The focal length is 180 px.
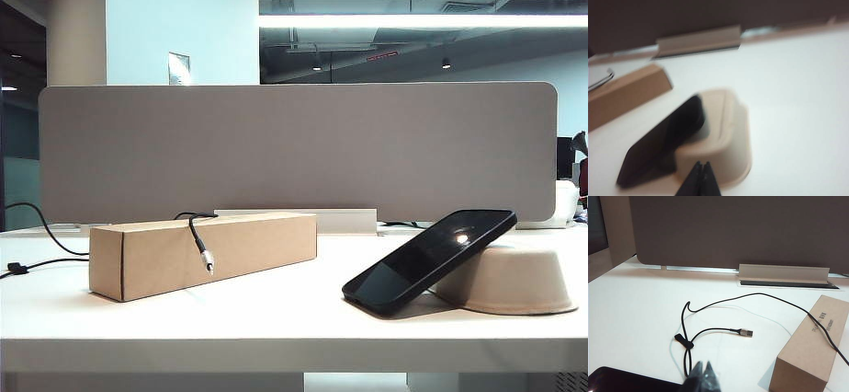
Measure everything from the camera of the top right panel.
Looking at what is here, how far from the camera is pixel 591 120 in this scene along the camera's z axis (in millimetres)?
398

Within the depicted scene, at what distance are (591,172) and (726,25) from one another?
64.0cm

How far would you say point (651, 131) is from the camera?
30.4 centimetres

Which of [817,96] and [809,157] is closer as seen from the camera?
[809,157]

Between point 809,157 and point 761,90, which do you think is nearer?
point 809,157

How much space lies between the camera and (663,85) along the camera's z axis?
473mm

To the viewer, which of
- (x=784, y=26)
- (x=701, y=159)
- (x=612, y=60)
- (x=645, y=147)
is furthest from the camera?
(x=612, y=60)

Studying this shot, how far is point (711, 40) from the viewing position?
29.39 inches

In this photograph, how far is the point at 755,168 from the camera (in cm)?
24.2

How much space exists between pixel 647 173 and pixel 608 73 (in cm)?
60.3

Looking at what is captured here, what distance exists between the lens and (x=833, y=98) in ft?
1.056

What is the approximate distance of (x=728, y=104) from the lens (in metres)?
0.293

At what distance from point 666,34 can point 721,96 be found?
2.019 ft

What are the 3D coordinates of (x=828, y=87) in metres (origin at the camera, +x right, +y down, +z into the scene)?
(0.202, -0.018, 0.351)

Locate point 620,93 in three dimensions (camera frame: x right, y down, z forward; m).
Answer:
(-0.224, -0.009, 0.416)

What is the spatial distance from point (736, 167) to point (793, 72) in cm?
28.5

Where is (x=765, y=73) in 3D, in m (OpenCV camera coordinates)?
(0.109, -0.059, 0.456)

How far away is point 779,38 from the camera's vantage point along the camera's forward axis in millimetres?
642

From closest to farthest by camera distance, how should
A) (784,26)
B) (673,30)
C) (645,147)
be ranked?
(645,147)
(784,26)
(673,30)

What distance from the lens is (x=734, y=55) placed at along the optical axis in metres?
0.603

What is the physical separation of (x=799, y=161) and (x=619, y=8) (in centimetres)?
89.0

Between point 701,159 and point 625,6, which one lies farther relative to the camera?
point 625,6

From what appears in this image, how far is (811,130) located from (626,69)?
2.255 ft
